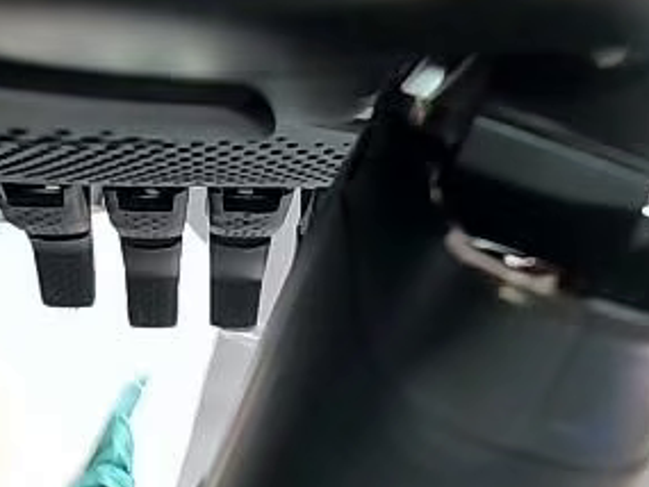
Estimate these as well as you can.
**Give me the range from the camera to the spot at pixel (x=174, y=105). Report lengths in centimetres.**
6.1 cm

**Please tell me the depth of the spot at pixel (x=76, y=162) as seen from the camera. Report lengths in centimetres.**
8.3 cm

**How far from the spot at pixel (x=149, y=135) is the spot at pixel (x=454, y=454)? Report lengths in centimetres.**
4.2 cm

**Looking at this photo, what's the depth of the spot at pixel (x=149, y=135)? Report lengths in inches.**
2.8 in

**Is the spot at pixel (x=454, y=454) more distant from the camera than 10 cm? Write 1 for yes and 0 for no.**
0

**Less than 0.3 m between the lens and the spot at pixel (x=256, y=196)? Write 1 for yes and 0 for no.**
1

